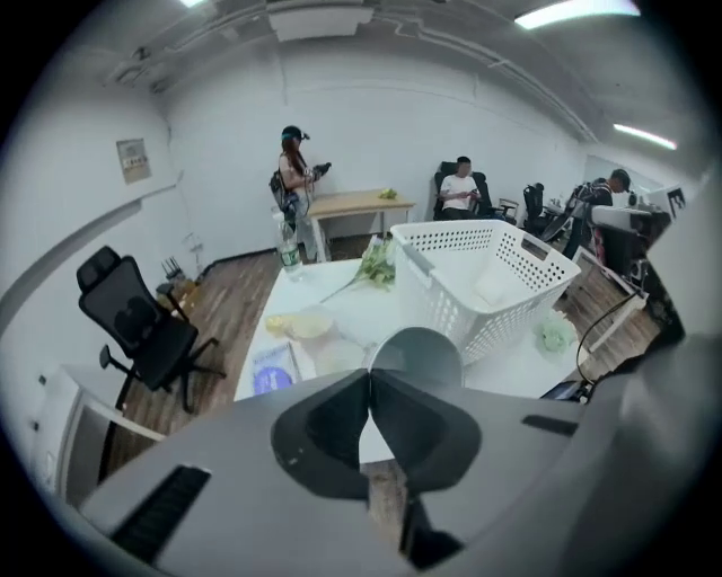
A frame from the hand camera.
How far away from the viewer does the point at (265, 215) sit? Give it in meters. 2.05 metres
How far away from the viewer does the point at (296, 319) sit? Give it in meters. 0.31 metres
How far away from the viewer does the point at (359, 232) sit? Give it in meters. 2.51 metres
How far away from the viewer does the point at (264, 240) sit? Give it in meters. 2.26 metres
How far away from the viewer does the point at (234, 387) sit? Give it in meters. 0.95 metres
